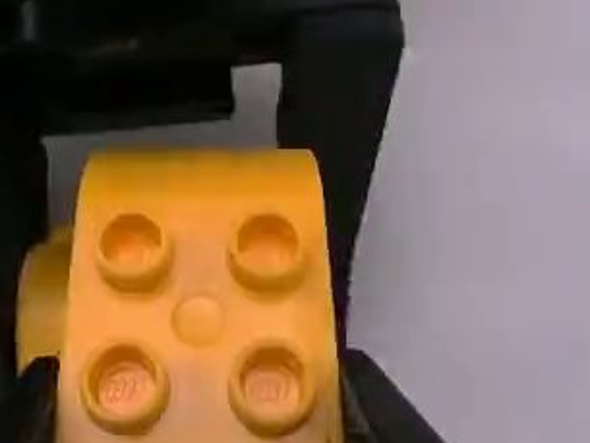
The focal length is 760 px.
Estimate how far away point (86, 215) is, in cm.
9.7
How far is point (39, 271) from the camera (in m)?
0.14
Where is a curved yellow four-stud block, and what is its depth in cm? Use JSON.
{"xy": [200, 368], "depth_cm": 8.5}
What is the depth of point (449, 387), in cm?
16.9
